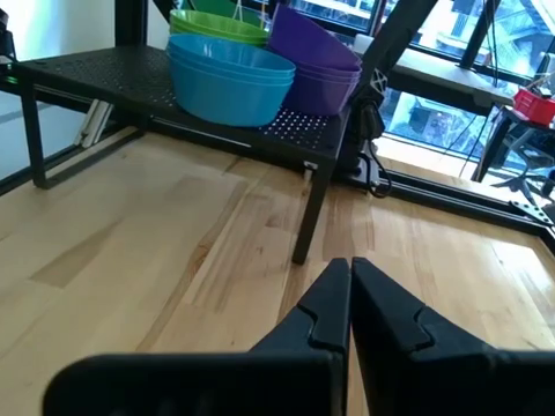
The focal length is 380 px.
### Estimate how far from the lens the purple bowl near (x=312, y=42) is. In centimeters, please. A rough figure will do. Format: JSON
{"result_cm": 41}

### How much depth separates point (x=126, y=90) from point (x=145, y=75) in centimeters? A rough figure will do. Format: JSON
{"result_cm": 6}

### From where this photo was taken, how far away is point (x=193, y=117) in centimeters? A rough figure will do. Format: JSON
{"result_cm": 35}

